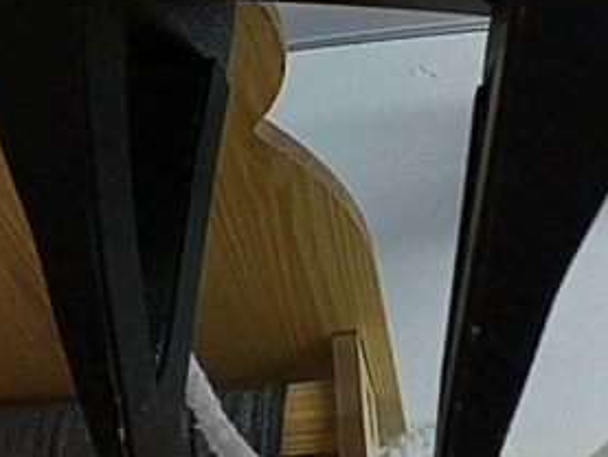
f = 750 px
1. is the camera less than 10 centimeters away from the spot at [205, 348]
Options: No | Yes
No
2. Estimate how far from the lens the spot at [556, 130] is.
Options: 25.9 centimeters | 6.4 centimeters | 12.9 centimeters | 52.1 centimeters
6.4 centimeters
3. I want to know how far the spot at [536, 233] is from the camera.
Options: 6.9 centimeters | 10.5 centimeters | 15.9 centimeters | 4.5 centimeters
6.9 centimeters
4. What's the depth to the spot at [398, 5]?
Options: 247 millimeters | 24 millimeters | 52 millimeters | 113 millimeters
113 millimeters
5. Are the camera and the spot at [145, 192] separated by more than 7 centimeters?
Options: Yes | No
Yes
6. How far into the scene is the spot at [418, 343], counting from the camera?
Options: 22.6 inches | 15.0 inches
15.0 inches
